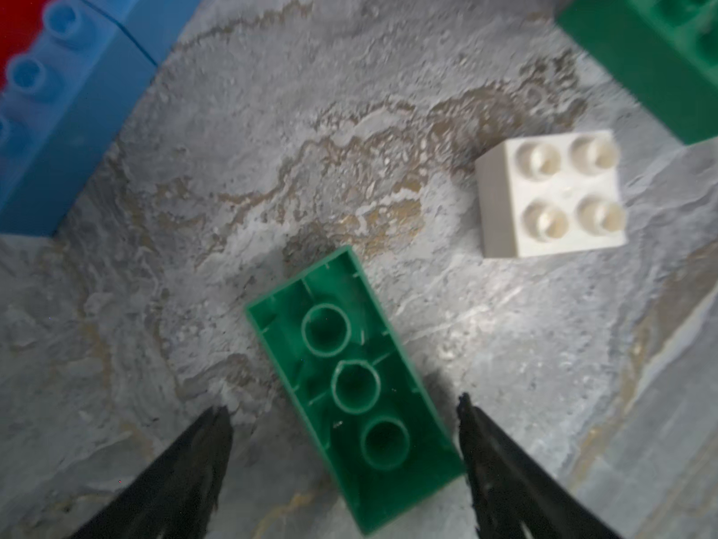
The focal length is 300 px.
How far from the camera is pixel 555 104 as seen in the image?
10.6 cm

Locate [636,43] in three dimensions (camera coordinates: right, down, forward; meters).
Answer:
(0.087, -0.067, 0.096)

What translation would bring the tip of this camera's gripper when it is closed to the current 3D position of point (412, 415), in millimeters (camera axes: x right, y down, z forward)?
(22, -3, 2)

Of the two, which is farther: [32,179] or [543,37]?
[543,37]

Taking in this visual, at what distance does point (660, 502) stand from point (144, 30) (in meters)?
0.223

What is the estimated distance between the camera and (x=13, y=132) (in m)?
0.072

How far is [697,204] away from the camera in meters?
0.111

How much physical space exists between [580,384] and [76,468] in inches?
6.70

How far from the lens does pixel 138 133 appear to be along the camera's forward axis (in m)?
0.094

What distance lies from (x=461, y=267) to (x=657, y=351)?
0.075 metres

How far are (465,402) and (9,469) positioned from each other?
0.147 m

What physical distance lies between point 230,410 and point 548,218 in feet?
0.369

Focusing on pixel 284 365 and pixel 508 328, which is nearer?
pixel 284 365

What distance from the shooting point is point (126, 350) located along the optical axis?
9.6 cm

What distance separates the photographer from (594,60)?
10.7 centimetres

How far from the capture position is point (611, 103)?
10.7 centimetres

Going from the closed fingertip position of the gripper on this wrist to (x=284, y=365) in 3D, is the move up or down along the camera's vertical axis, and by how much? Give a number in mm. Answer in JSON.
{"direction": "up", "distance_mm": 20}

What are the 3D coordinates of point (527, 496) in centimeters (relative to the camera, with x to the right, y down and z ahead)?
(3.6, 4.5, 6.9)

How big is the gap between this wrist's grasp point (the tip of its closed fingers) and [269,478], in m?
0.032

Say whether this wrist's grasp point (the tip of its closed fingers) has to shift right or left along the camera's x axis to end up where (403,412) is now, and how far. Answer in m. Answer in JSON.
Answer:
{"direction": "right", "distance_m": 0.019}

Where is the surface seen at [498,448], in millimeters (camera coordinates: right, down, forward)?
(35, 42, 80)

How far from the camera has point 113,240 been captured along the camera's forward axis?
9.4cm

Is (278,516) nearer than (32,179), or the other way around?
(32,179)

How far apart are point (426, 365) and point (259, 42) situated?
0.383 feet

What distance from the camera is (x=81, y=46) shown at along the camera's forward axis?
0.074 m
